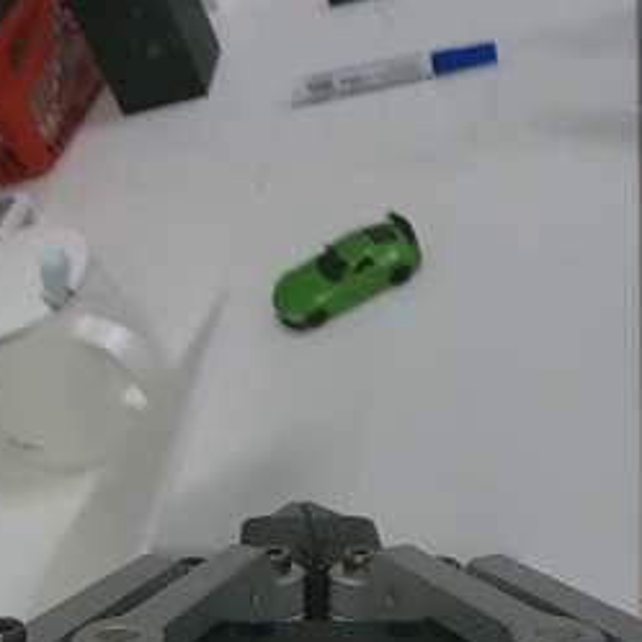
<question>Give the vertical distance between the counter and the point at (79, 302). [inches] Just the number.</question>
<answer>3.4</answer>
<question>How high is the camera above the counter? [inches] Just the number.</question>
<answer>13.9</answer>
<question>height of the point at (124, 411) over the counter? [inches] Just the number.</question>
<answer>1.0</answer>
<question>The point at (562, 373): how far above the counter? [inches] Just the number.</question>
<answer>0.0</answer>
